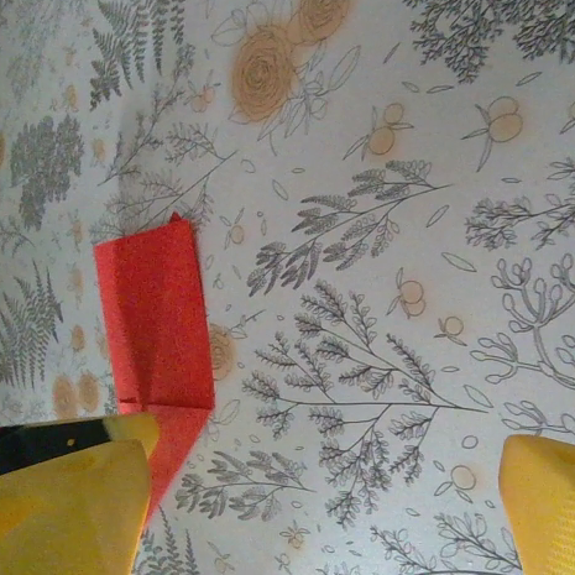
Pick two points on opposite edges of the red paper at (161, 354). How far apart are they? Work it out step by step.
Actual span ≈ 13.9 cm
Edge pixels: (142, 234), (179, 468)
Span in the image = √((179 - 142)² + (468 - 234)²) = 237 px
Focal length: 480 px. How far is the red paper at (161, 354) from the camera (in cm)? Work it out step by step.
Depth = focal length · actual span / span in the image = 480 · 13.9 / 237 = 28.2 cm
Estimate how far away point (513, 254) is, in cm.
16.0
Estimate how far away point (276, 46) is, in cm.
22.2
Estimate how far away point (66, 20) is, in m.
0.346
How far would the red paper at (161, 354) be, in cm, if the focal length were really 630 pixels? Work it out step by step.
Depth = focal length · actual span / span in the image = 630 · 13.9 / 237 = 36.9 cm
